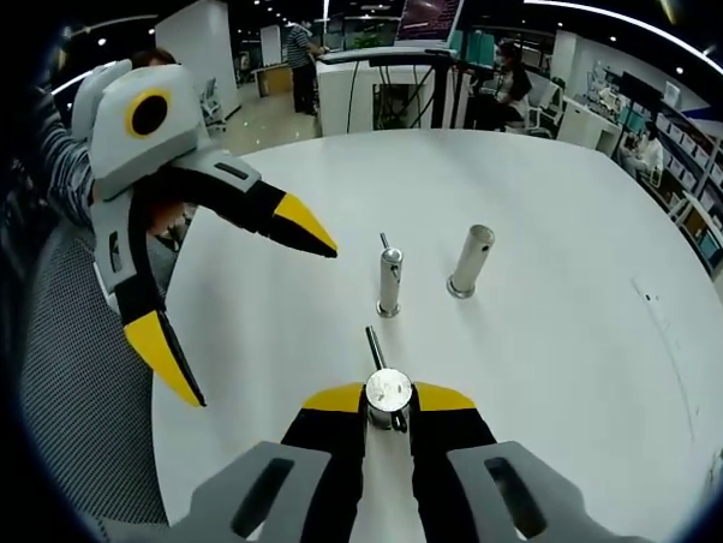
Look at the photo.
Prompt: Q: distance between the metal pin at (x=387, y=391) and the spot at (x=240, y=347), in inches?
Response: Close to 5.3 inches.

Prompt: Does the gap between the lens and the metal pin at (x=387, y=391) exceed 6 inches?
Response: No

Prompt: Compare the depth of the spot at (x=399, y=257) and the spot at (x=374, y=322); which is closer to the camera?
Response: The spot at (x=399, y=257) is in front.

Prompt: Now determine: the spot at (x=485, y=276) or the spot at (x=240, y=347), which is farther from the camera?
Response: The spot at (x=485, y=276), I'd say.

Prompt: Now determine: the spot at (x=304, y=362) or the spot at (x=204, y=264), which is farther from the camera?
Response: The spot at (x=204, y=264) is the more distant one.

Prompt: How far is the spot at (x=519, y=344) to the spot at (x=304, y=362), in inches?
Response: 6.8 inches

